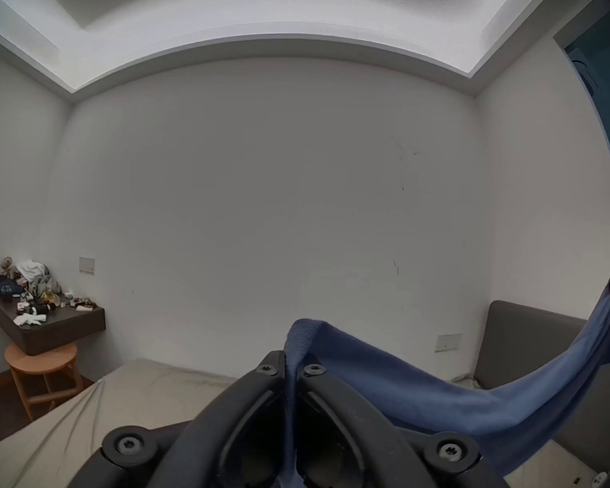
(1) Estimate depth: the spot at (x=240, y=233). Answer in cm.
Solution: 102.5 centimeters or so.
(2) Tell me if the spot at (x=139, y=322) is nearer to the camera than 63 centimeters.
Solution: no
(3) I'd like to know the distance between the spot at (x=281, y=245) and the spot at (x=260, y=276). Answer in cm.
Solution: My estimate is 17.4 centimeters.
